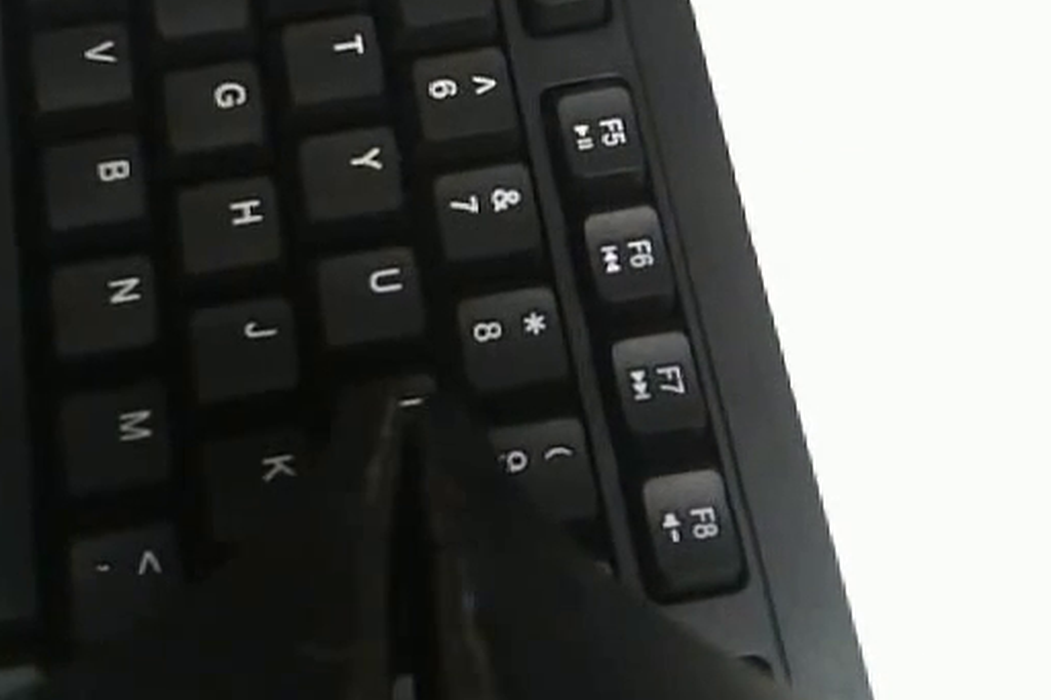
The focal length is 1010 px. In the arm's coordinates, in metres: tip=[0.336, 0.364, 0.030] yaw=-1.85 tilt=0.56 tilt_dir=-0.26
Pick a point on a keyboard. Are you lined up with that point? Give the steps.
Keyboard: at (212, 93)
Going straight down, the gripper lands at: (403, 513)
Gap right in the picture ≈ -0.030 m
Gap up in the picture ≈ 0.061 m
Picture right, in the arm's axes = (cos(yaw), sin(yaw)) = (cos(-1.85), sin(-1.85)) = (-0.276, -0.961)
Picture up, in the arm's axes = (-sin(yaw), cos(yaw)) = (0.961, -0.276)
Move = gap right × picture right + gap up × picture up = -0.030 × (-0.276, -0.961) + 0.061 × (0.961, -0.276) = (0.067, 0.012) m
Target = tip + move = (0.336, 0.364) + (0.067, 0.012) = (0.403, 0.376) m
Length of the move = √(0.067² + 0.012²) = 0.068 m
Lined up (within 0.02 m)? 0.068 ≥ 0.02, so no
